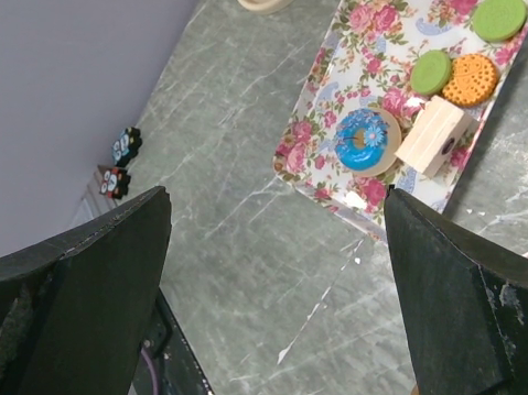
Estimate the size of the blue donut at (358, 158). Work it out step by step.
Real size ≈ 6.1 cm
Edge pixels: (359, 170), (363, 107)
Apparent size = √((363 − 359)² + (170 − 107)²) = 63 px
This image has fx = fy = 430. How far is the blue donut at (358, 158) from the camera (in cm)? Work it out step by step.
Distance from the camera = focal length × real size / apparent size = 430 × 6.1 / 63 = 41.6 cm
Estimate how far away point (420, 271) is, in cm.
10.6
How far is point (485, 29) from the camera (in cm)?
38.8
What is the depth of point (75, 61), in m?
0.725
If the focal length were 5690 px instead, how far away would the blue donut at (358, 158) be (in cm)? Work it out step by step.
Distance from the camera = focal length × real size / apparent size = 5690 × 6.1 / 63 = 550.9 cm
